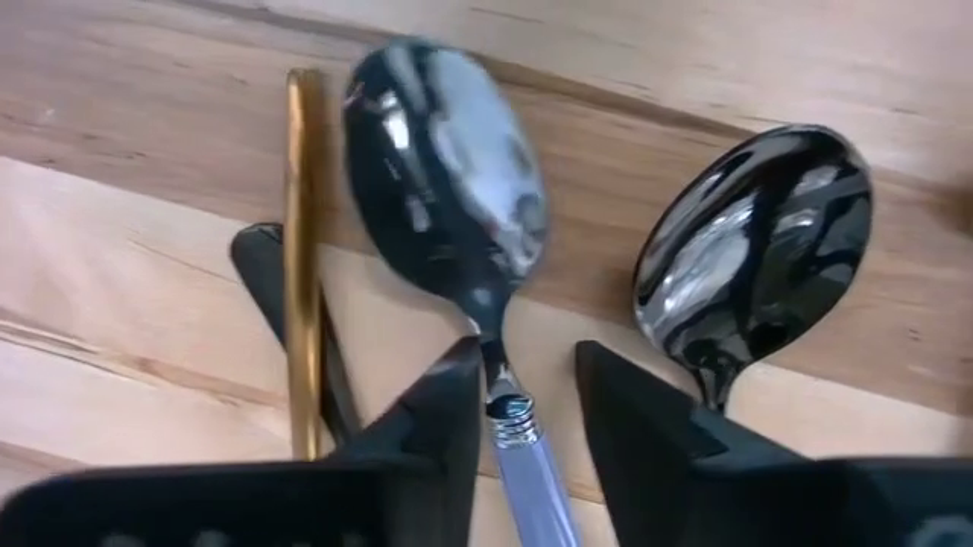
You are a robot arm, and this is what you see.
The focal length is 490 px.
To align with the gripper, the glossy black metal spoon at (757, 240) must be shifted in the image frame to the left.
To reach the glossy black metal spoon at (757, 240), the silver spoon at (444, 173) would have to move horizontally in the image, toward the right.
